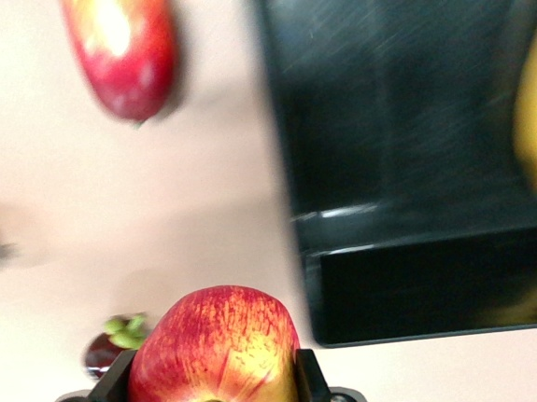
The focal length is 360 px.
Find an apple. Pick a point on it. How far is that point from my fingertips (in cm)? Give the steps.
Where the fingertips would meet: at (218, 364), depth ≈ 16.4 cm
Apple: at (212, 382), depth ≈ 13.3 cm
Ahead = object depth − fingertip depth = 13.3 − 16.4 = -3.1 cm
Right of the fingertips ≈ 0.0 cm
Down from the fingertips ≈ -0.5 cm
Straight-line distance = √(ahead² + right² + down²) = √((-3.1)² + 0.0² + (-0.5)²) = 3.1 cm
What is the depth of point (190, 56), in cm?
25.4
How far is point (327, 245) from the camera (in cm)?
32.2
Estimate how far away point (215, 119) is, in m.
0.275
